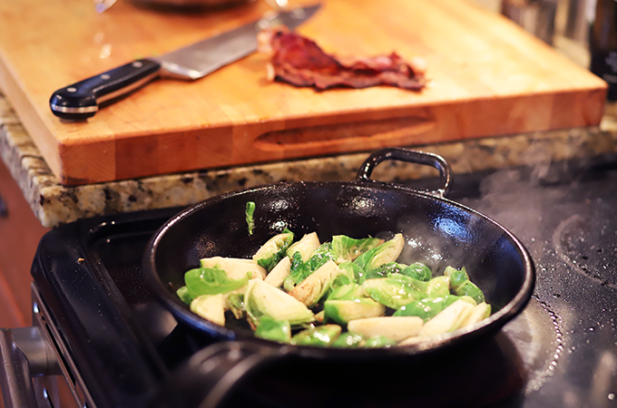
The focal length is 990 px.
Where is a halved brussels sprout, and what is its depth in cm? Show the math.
Position in the image: (386, 326)
Endpoints: (347, 326), (421, 326)
Size in pixels = 421 − 347 = 74 px
Actual size ≈ 5.1 cm
Distance from the camera = focal length × actual size ÷ size in pixels = 990 × 5.1 ÷ 74 = 68.2 cm
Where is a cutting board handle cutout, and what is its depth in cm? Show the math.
Position in the image: (347, 134)
Endpoints: (254, 143), (435, 127)
Size in pixels = √((435 − 254)² + (143 − 127)²) = 182 px
Actual size ≈ 17.1 cm
Distance from the camera = focal length × actual size ÷ size in pixels = 990 × 17.1 ÷ 182 = 93.0 cm
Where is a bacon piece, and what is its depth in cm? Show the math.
Position in the image: (332, 68)
Endpoints: (259, 50), (423, 81)
Size in pixels = √((423 − 259)² + (81 − 50)²) = 167 px
Actual size ≈ 16.6 cm
Distance from the camera = focal length × actual size ÷ size in pixels = 990 × 16.6 ÷ 167 = 98.4 cm
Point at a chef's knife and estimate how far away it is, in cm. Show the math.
Position in the image: (167, 66)
Endpoints: (53, 108), (318, 8)
Size in pixels = √((318 − 53)² + (108 − 8)²) = 283 px
Actual size ≈ 27.6 cm
Distance from the camera = focal length × actual size ÷ size in pixels = 990 × 27.6 ÷ 283 = 96.6 cm
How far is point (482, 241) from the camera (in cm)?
76.3
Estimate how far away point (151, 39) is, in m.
1.092
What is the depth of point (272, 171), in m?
0.917
